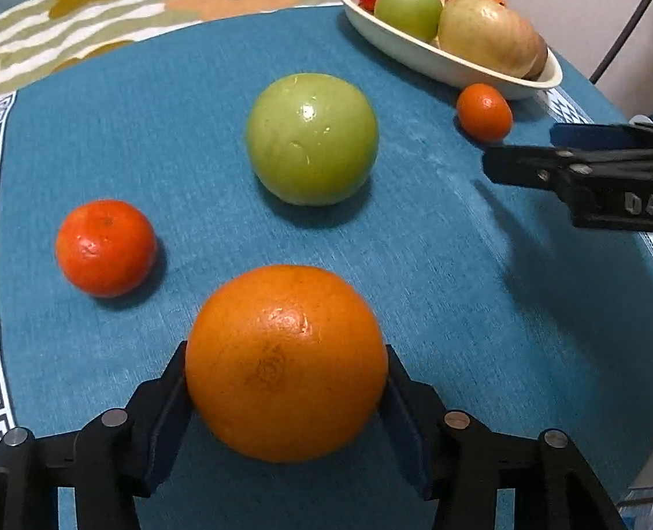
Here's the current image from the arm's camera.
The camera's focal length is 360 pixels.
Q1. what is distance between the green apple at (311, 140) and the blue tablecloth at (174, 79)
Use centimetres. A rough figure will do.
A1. 14 cm

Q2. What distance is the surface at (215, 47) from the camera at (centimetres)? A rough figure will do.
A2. 21 cm

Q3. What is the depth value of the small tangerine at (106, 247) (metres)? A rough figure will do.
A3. 0.11 m

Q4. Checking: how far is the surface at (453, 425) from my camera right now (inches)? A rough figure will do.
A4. 3 in

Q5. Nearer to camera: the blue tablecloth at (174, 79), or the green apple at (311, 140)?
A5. the green apple

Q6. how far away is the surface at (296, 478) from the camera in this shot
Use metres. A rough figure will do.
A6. 0.11 m

